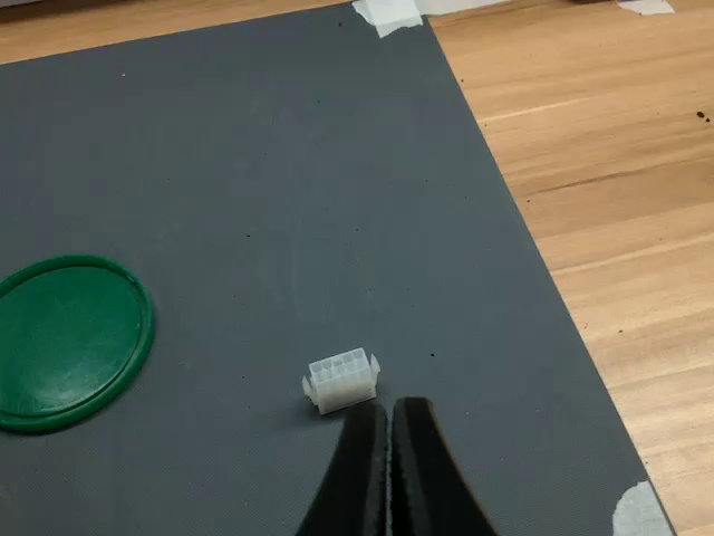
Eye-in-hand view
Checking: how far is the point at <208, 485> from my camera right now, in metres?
Roughly 0.257 m from the viewpoint.

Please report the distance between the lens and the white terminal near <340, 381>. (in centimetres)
Estimated at 26.2 cm.

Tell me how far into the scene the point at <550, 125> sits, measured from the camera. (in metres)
Maybe 0.361 m.

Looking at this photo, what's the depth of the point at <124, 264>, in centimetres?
The point at <124, 264> sits about 32.3 cm away.

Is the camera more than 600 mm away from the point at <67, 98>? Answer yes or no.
No

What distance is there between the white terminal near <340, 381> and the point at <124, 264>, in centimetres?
About 12.9 cm.

